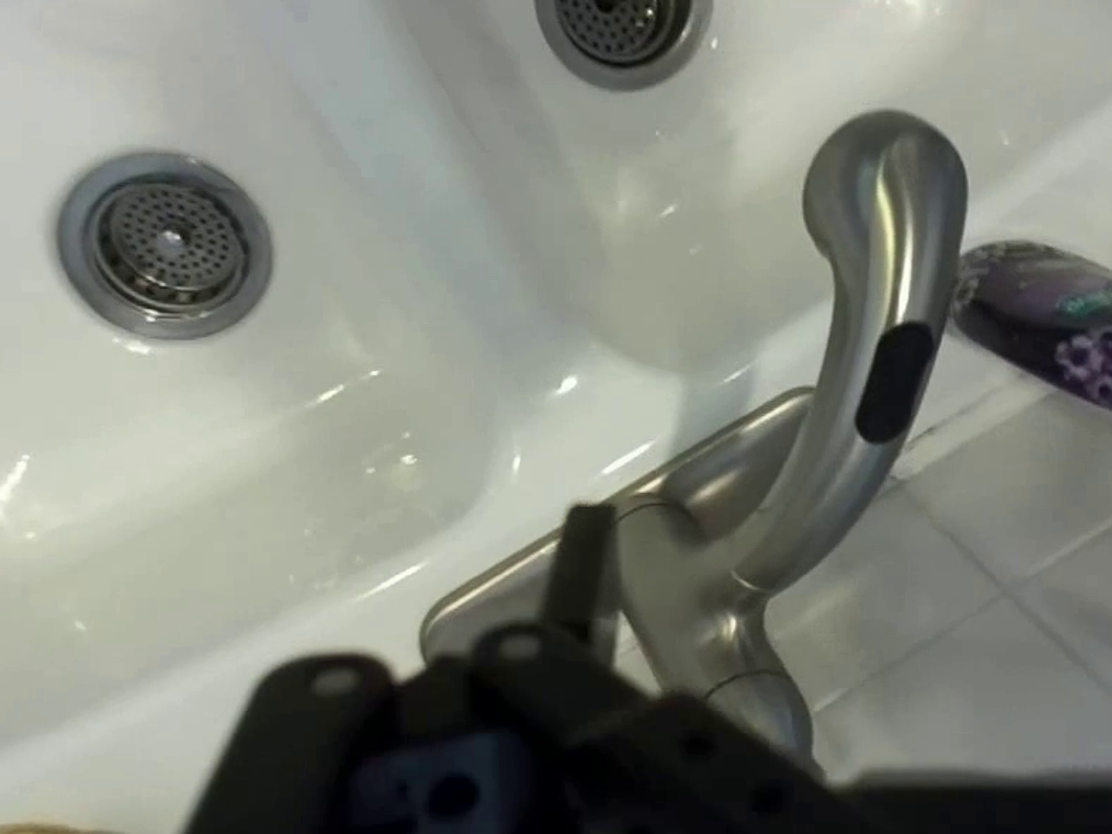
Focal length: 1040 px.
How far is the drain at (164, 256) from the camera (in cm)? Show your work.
True size ≈ 11.1 cm
Edge pixels: (164, 153), (164, 337)
Apparent size = 337 - 153 = 184 px
Distance from the camera = focal length × true size / apparent size = 1040 × 11.1 / 184 = 62.7 cm
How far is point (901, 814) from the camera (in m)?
0.092
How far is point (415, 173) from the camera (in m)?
0.472
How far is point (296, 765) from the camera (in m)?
0.094
